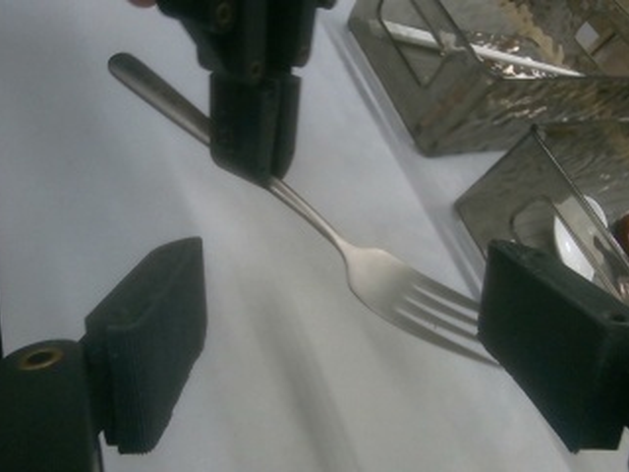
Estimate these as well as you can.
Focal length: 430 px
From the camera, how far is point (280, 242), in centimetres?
23.4 cm

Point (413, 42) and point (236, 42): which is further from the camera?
Point (413, 42)

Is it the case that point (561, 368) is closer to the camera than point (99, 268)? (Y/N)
Y

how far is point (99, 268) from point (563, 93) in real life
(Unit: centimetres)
31.4 cm

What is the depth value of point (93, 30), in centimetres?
26.2 cm

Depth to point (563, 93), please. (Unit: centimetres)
30.0 cm

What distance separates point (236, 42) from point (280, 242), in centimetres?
13.1 cm

